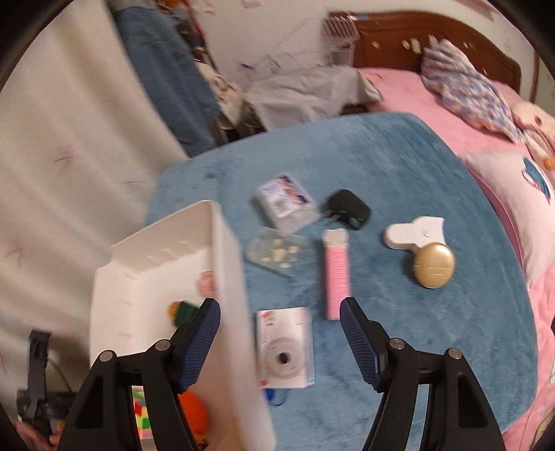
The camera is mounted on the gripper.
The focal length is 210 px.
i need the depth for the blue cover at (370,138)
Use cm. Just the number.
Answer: 35.3
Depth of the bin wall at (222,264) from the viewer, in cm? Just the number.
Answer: 20.8
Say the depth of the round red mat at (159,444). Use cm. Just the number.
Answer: No round red mat in view
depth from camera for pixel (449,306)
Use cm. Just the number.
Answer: 18.9
